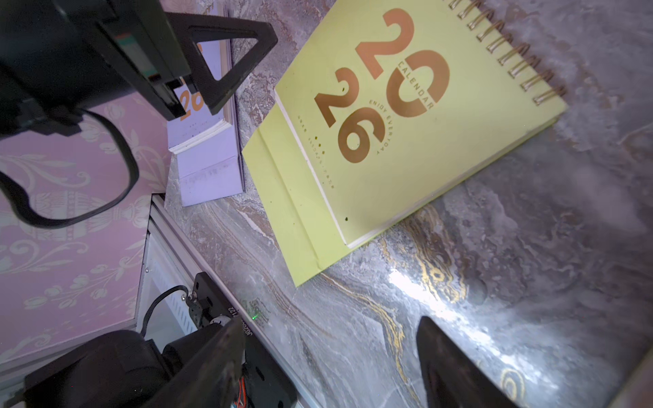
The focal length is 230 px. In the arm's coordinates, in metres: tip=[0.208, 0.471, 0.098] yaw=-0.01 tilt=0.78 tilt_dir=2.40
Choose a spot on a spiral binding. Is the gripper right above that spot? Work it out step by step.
Spiral binding: pixel (531, 61)
Going straight down, the gripper lands at: (397, 279)
Offset right in the picture ≈ 0.073 m
Offset up in the picture ≈ 0.119 m
Picture right, in the arm's axes = (cos(yaw), sin(yaw)) = (cos(-0.01), sin(-0.01)) = (1.000, -0.010)
Picture up, in the arm's axes = (-sin(yaw), cos(yaw)) = (0.010, 1.000)
Move = offset right × picture right + offset up × picture up = 0.073 × (1.000, -0.010) + 0.119 × (0.010, 1.000) = (0.074, 0.118) m
New position = tip + move = (0.208, 0.471) + (0.074, 0.118) = (0.282, 0.589) m
Distance to move = √(0.074² + 0.118²) = 0.139 m
Lined up (within 0.02 m)? 0.139 ≥ 0.02, so no
